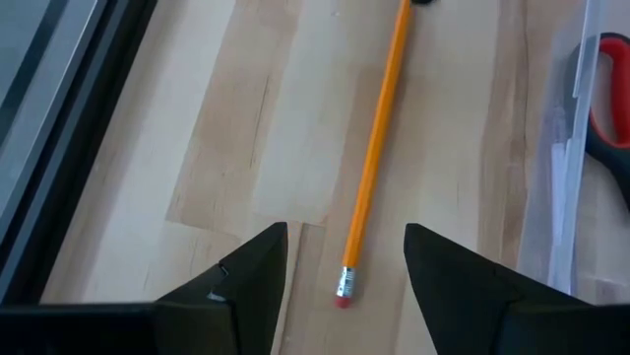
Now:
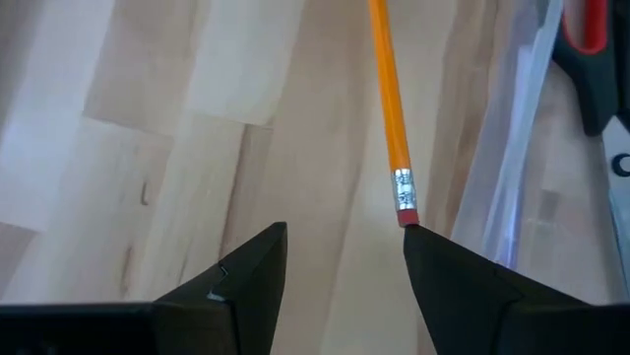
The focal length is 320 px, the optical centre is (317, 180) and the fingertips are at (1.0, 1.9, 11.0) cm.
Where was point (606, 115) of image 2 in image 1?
out of view
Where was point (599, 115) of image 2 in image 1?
out of view
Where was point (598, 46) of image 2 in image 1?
[628, 141]
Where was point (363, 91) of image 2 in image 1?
[406, 190]
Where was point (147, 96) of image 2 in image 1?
[218, 199]
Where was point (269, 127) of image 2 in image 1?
[323, 226]
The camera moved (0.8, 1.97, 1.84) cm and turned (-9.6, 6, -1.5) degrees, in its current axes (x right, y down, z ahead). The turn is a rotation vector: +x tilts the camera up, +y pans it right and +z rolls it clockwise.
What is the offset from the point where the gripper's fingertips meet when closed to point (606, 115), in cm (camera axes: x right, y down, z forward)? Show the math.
Same point in image 1: out of view, so can't triangulate
Estimated depth ≈ 14.6 cm
Right of the camera ≈ 13.4 cm
Down from the camera ≈ -3.0 cm
From the fingertips = (right, down, depth) − fingertips = (13.4, -3.0, 14.6) − (1.0, 1.9, 11.0) = (12.4, -4.9, 3.6) cm
Would the fingertips close on that exact spot? no
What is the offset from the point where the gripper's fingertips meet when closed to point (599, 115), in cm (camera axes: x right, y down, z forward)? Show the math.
Same point in image 1: out of view, so can't triangulate
Estimated depth ≈ 14.5 cm
Right of the camera ≈ 13.0 cm
Down from the camera ≈ -3.0 cm
From the fingertips = (right, down, depth) − fingertips = (13.0, -3.0, 14.5) − (1.0, 1.9, 11.0) = (12.0, -4.9, 3.5) cm
Would the fingertips close on that exact spot? no
